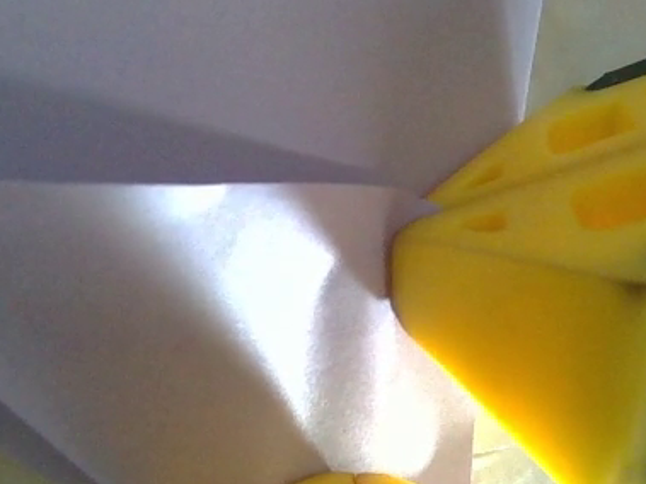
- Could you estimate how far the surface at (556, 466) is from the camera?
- about 75 mm
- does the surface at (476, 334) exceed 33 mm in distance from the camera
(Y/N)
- Y
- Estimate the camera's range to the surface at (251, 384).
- about 80 mm
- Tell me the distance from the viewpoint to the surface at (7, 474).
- about 63 mm
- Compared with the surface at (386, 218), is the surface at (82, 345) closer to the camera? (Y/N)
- Y
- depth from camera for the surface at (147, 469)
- about 73 mm
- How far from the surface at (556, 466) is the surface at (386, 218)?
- about 37 mm
